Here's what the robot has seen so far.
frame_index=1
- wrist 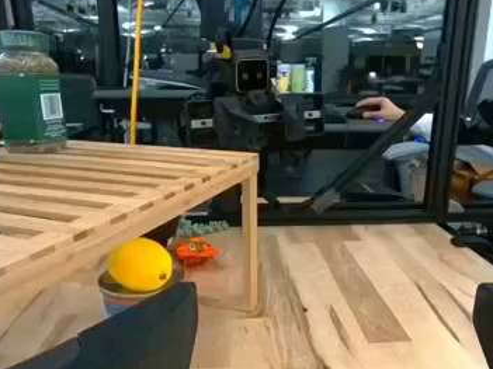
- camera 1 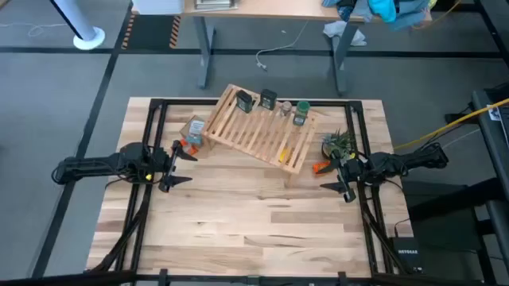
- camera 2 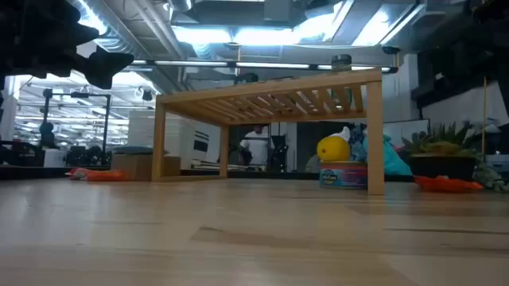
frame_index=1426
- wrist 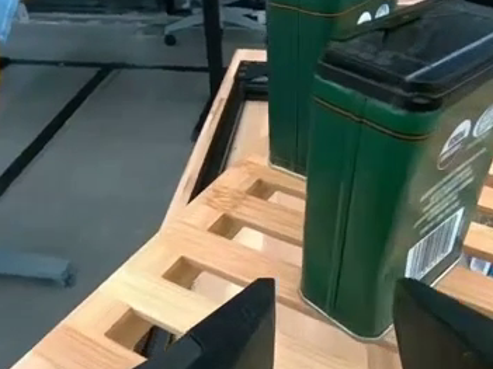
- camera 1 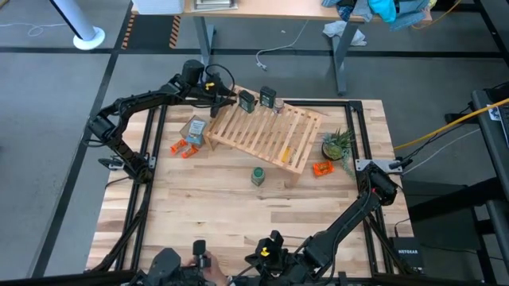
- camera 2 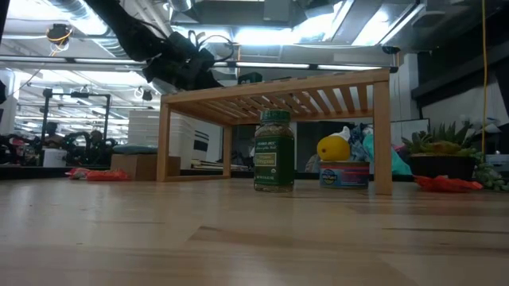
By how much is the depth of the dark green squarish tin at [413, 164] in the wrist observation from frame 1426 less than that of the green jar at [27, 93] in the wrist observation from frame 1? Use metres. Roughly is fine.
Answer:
0.31
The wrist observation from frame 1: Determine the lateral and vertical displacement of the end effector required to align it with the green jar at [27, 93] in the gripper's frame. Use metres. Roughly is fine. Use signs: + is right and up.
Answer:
(-0.24, +0.03)
